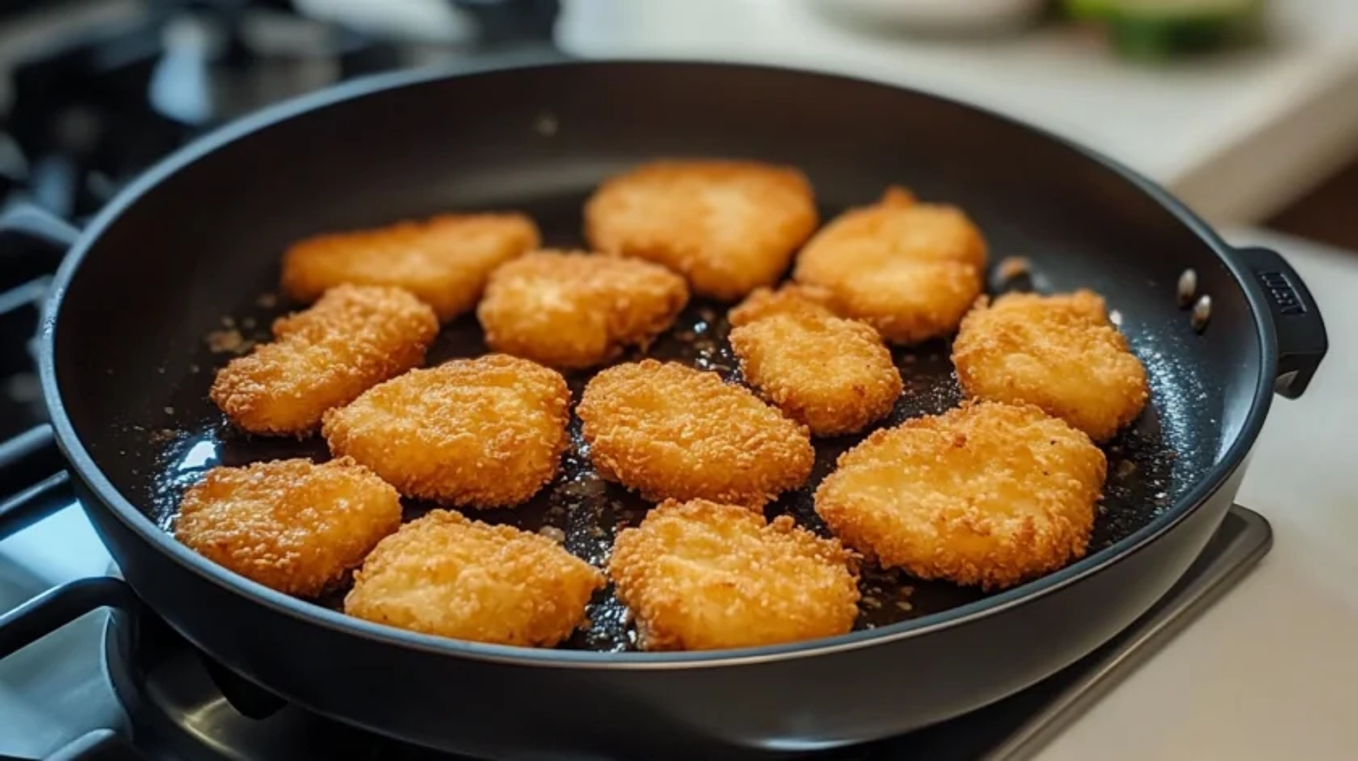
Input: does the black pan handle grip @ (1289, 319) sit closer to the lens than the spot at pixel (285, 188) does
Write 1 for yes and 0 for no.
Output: 1
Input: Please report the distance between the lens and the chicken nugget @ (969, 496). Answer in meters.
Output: 0.524 m.
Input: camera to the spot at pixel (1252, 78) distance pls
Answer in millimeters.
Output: 761 mm.
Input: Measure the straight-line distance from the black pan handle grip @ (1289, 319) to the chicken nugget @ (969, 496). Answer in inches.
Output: 3.9 in.
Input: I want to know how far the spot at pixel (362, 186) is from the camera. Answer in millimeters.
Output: 666 mm.
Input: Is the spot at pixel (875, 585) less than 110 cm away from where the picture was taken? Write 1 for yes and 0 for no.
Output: 1
